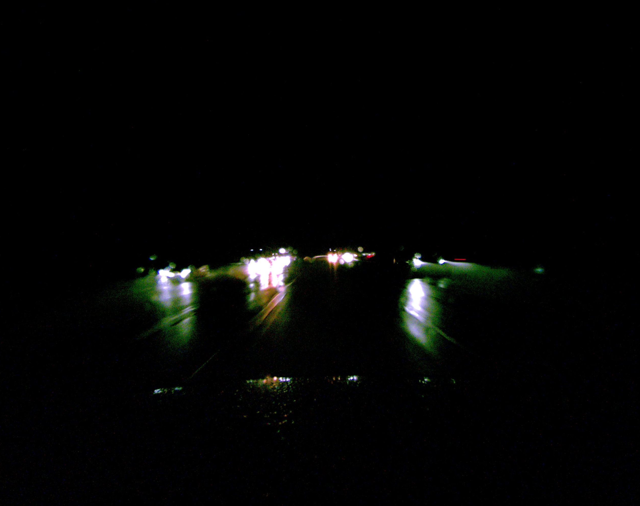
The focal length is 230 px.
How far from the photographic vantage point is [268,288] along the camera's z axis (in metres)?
12.0

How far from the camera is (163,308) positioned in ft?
26.0

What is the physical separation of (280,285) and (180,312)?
617 cm

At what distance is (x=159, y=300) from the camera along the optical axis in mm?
9594

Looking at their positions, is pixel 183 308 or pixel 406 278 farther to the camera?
pixel 406 278

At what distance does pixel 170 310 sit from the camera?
7.59m

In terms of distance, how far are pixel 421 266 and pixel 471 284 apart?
6482mm

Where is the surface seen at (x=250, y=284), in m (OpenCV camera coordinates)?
(-4.15, 1.88, 13.82)

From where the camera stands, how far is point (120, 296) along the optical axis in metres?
11.4

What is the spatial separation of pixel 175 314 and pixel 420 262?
16932 millimetres

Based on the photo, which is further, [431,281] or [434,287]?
[431,281]

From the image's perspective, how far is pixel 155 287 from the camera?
49.0 feet

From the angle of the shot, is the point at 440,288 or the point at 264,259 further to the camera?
the point at 264,259

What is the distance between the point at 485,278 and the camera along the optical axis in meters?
14.3

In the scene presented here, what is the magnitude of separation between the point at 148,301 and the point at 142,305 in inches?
39.3

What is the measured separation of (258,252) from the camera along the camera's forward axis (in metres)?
47.8

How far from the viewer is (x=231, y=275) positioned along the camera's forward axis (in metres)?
22.2

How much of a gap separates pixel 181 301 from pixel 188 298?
52 centimetres

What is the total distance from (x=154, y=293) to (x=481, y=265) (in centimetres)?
2056

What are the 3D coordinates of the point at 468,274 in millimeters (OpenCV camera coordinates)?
(11009, 1628, 17114)

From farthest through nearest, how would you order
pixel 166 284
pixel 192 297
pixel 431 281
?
pixel 166 284 > pixel 431 281 > pixel 192 297

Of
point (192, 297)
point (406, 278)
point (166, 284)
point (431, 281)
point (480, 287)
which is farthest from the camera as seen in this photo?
point (166, 284)

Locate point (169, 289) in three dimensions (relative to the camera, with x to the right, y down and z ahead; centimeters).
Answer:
(-848, 208, 1297)
